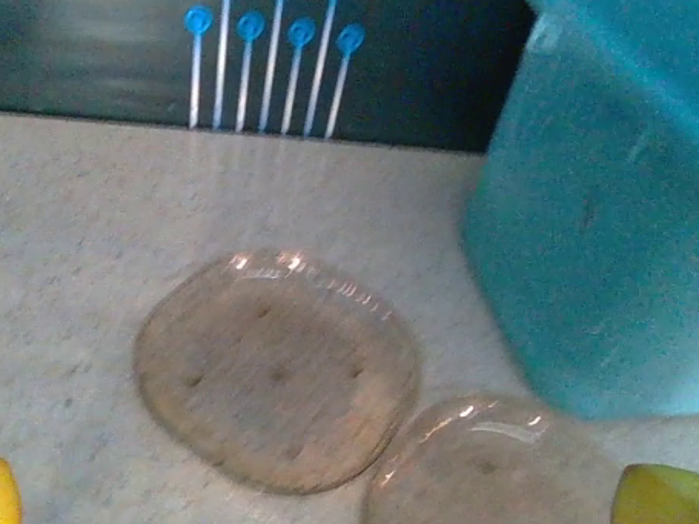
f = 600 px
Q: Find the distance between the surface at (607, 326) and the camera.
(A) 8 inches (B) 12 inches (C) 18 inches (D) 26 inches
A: (B)
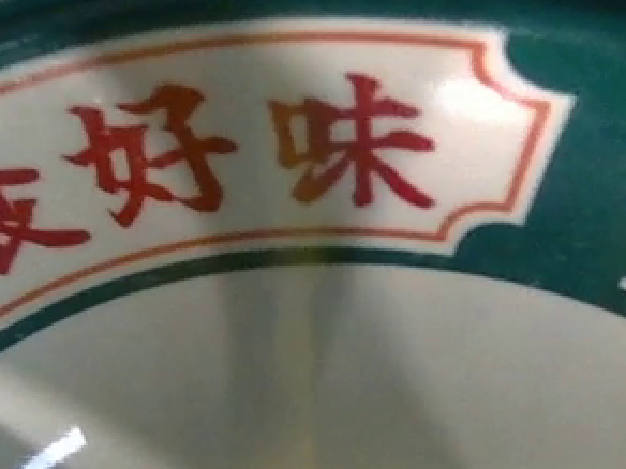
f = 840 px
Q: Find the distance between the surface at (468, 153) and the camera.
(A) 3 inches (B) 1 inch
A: (A)
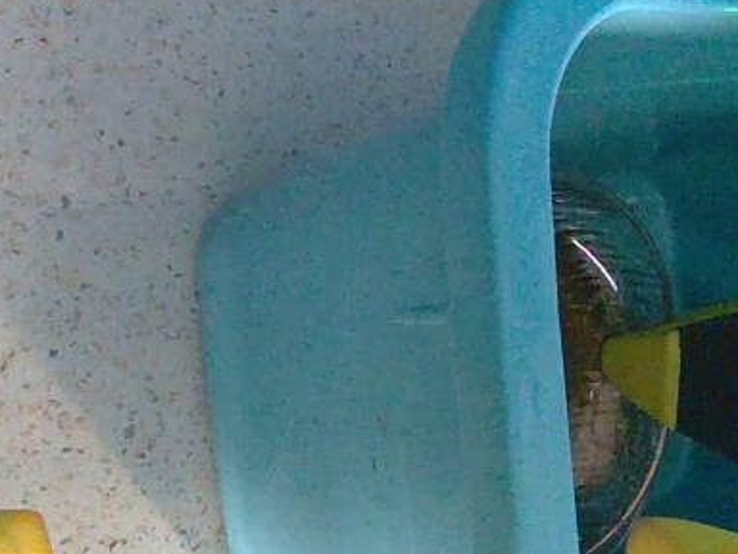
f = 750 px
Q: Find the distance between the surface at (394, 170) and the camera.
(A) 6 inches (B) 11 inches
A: (A)
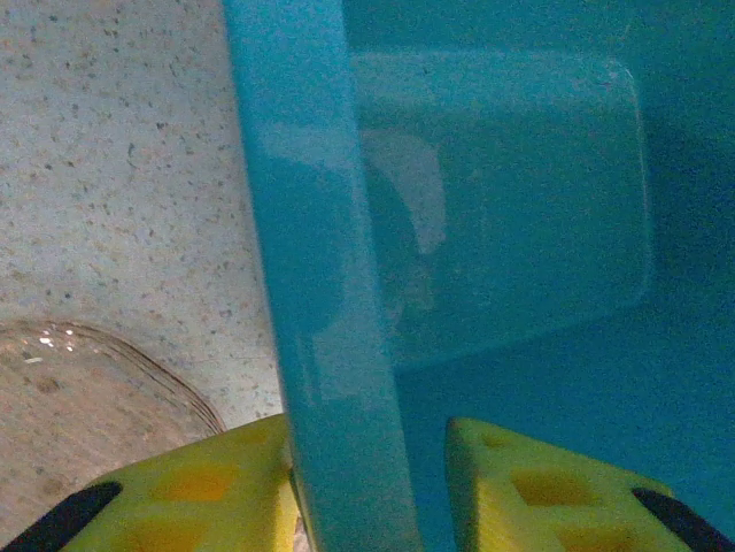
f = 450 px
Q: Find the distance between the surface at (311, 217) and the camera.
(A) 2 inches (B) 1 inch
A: (A)
